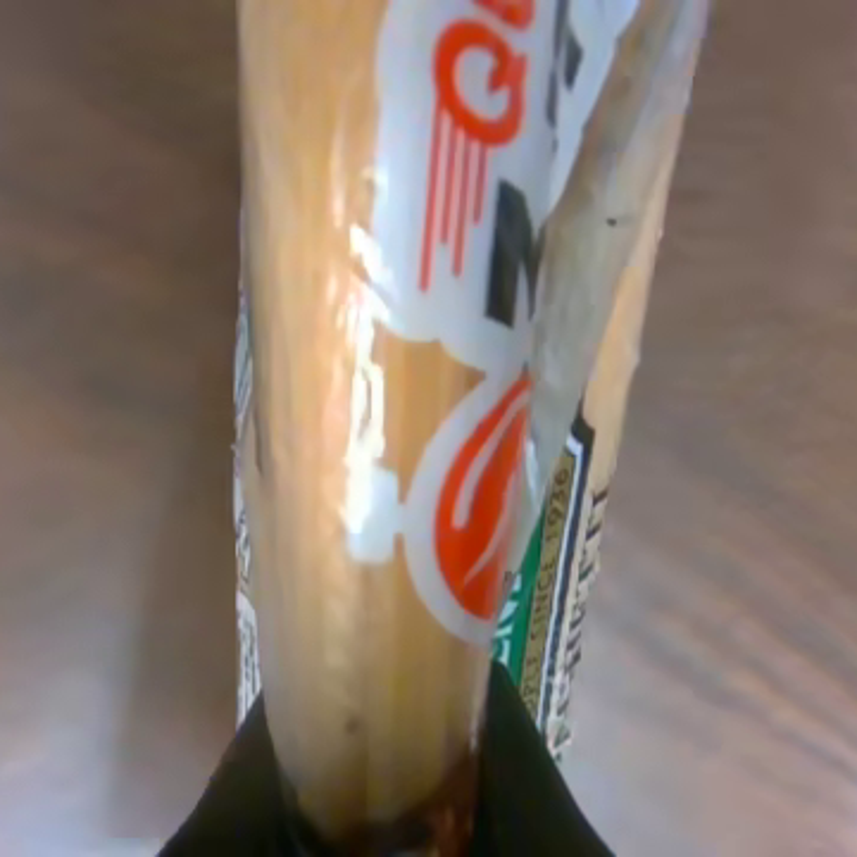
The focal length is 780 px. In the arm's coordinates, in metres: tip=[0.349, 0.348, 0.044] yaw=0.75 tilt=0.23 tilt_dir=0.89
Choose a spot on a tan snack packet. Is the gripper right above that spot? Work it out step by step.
Tan snack packet: at (339, 477)
Going straight down, the gripper lands at: (317, 512)
Offset right in the picture ≈ -0.009 m (as if seen from straight overhead; perspective puts the point's pixel right of the landing spot)
Offset up in the picture ≈ 0.046 m
Picture right, in the arm's axes = (cos(yaw), sin(yaw)) = (cos(0.75), sin(0.75)) = (0.732, 0.682)
Picture up, in the arm's axes = (-sin(yaw), cos(yaw)) = (-0.682, 0.732)
Move = offset right × picture right + offset up × picture up = -0.009 × (0.732, 0.682) + 0.046 × (-0.682, 0.732) = (-0.038, 0.028) m
Goal = tip + move = (0.349, 0.348) + (-0.038, 0.028) = (0.311, 0.376) m
Length of the move = √((-0.038)² + 0.028²) = 0.047 m
Lined up (within 0.02 m)? 0.047 ≥ 0.02, so no
